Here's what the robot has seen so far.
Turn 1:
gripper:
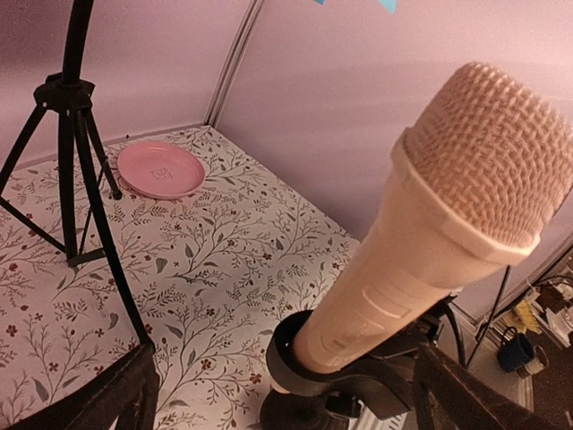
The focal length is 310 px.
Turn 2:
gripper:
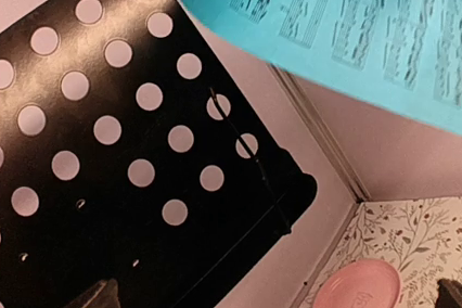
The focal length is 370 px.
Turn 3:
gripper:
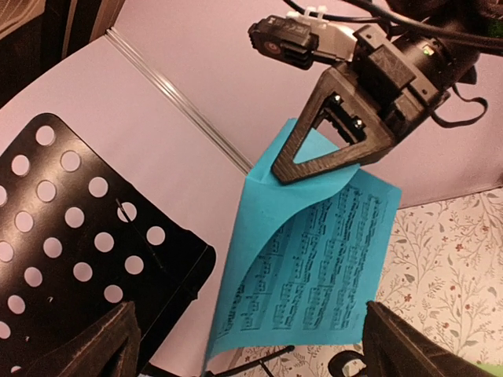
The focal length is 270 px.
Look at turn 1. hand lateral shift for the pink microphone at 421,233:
Right 3.2 cm
